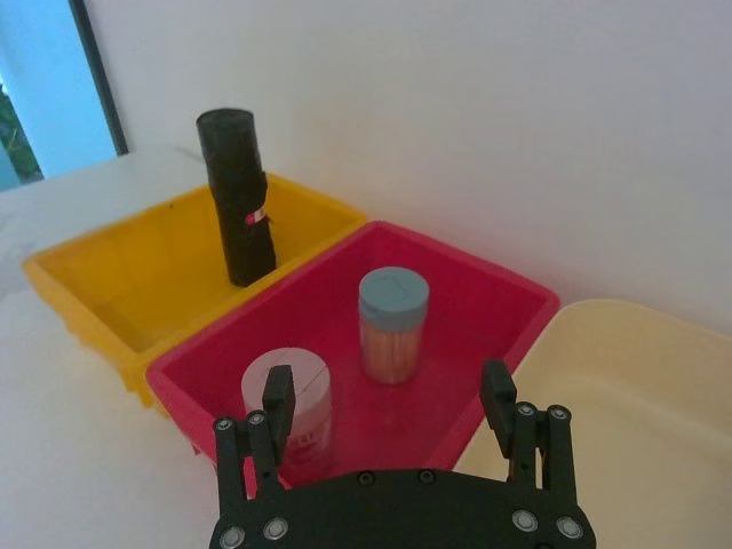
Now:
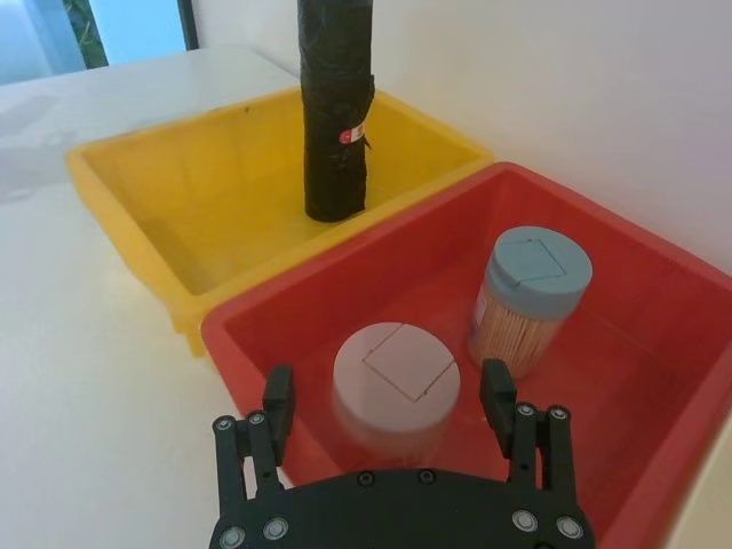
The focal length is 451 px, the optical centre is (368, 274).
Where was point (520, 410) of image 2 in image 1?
on the gripper
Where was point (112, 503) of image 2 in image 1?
out of view
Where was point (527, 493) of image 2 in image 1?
on the gripper
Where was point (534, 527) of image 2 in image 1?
on the gripper
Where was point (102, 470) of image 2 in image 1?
out of view
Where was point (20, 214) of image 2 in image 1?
out of view
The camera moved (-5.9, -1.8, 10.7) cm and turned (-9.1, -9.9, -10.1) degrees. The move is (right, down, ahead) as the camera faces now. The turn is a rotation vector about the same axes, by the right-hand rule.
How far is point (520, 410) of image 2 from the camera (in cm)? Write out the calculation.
In image 1: it moves with the camera, so can't triangulate
Estimated depth ≈ 14.9 cm
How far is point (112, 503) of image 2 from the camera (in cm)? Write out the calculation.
In image 1: out of view, so can't triangulate
Estimated depth ≈ 23.5 cm
